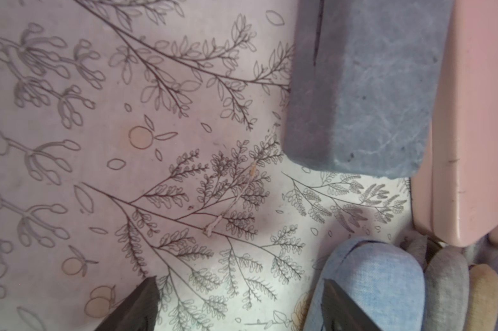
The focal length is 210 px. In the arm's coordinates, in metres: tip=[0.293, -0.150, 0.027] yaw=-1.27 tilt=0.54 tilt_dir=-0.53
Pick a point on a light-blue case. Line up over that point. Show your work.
Light-blue case: at (373, 285)
Going straight down, the gripper lands at: (231, 263)
Gap right in the picture ≈ 0.066 m
Gap up in the picture ≈ -0.010 m
Picture right, in the arm's axes = (cos(yaw), sin(yaw)) = (cos(-1.27), sin(-1.27)) = (0.296, -0.955)
Picture up, in the arm's axes = (-sin(yaw), cos(yaw)) = (0.955, 0.296)
Move = gap right × picture right + gap up × picture up = 0.066 × (0.296, -0.955) + (-0.010) × (0.955, 0.296) = (0.010, -0.066) m
New position = tip + move = (0.293, -0.150) + (0.010, -0.066) = (0.303, -0.216) m
Distance to move = √(0.010² + (-0.066)²) = 0.067 m
Lined up before moving (within 0.02 m)? 0.067 ≥ 0.02, so no
